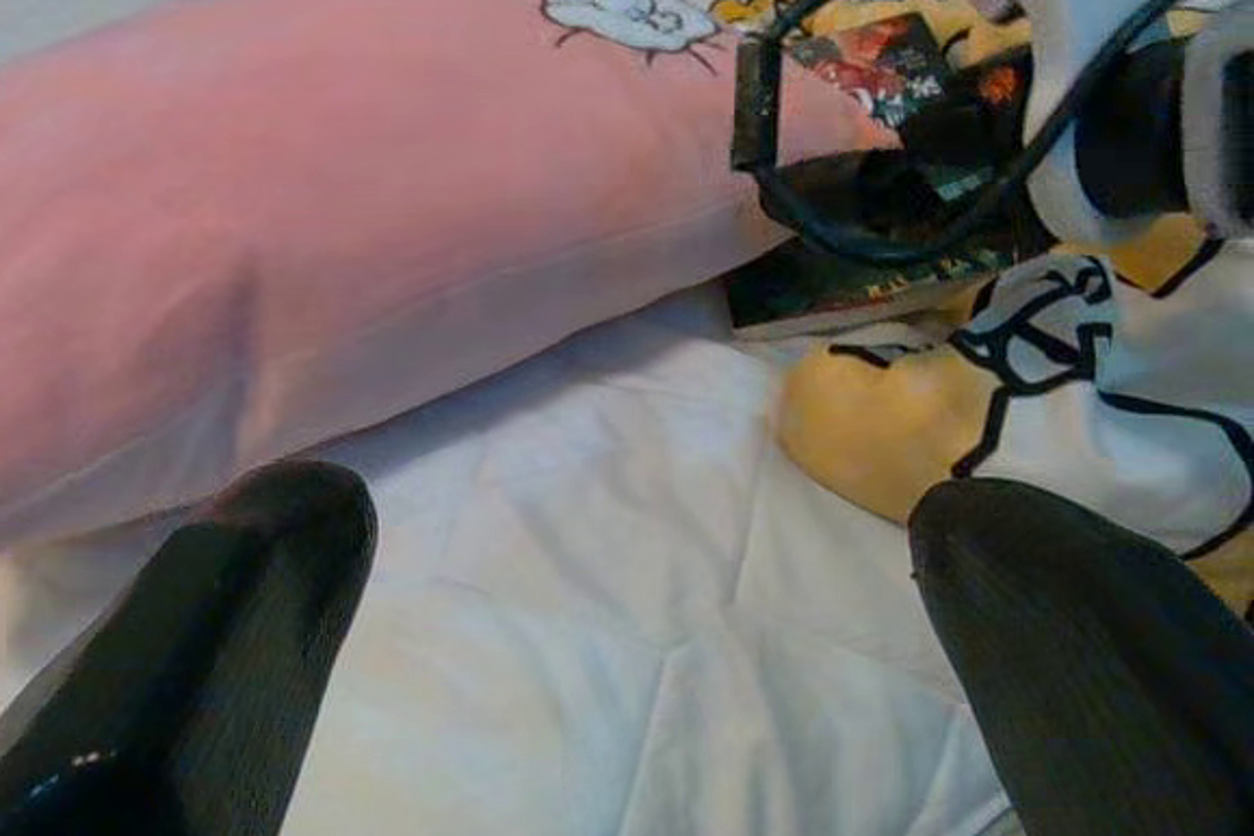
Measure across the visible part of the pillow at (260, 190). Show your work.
Physical span ≈ 18.1 cm
Endpoints: (190, 1), (350, 429)
Apparent span = √((350 − 190)² + (429 − 1)²) = 457 px
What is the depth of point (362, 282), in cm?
30.1
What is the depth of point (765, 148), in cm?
23.2
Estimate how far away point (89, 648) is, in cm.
6.3
